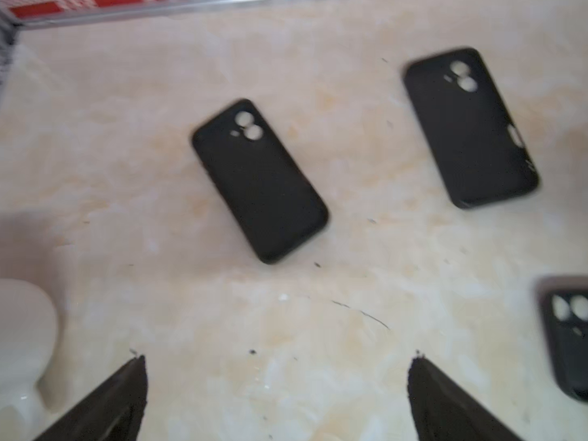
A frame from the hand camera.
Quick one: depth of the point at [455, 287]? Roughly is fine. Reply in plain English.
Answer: 232 mm from the camera.
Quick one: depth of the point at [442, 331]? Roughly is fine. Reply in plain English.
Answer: 223 mm from the camera.
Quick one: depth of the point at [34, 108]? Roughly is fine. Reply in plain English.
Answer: 291 mm from the camera.
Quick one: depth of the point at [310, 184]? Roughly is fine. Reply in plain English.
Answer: 255 mm from the camera.
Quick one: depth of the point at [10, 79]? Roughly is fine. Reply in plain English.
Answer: 303 mm from the camera.
